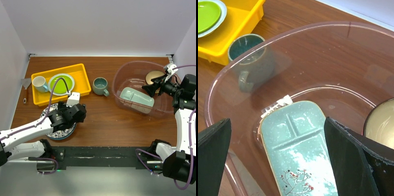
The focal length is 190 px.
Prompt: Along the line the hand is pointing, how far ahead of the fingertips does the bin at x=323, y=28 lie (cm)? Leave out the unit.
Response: 22.4

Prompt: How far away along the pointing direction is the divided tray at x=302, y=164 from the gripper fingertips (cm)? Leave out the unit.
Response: 5.6

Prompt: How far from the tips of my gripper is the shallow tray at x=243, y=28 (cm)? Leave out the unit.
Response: 42.3

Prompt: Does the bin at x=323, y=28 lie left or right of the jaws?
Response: right

